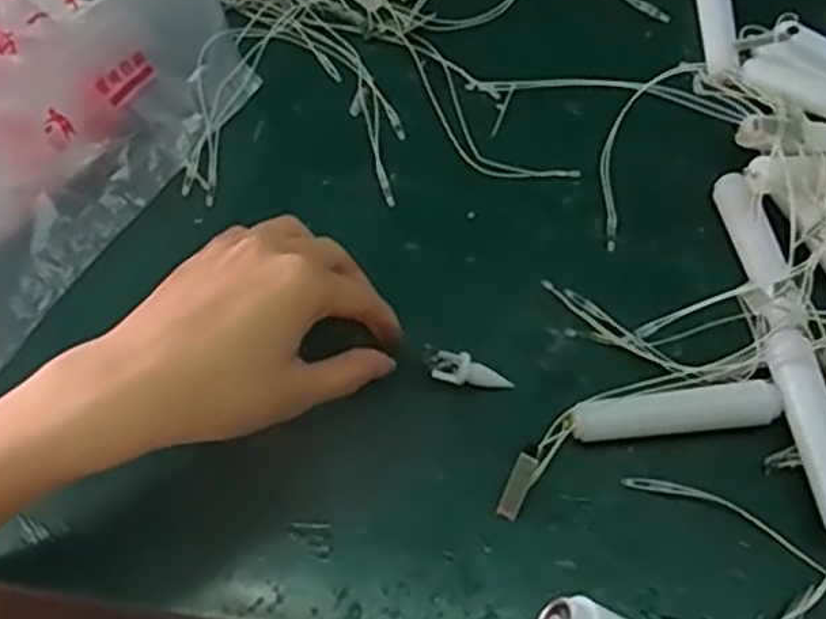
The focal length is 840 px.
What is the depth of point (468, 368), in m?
0.375
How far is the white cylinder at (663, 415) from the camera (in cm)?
36.5
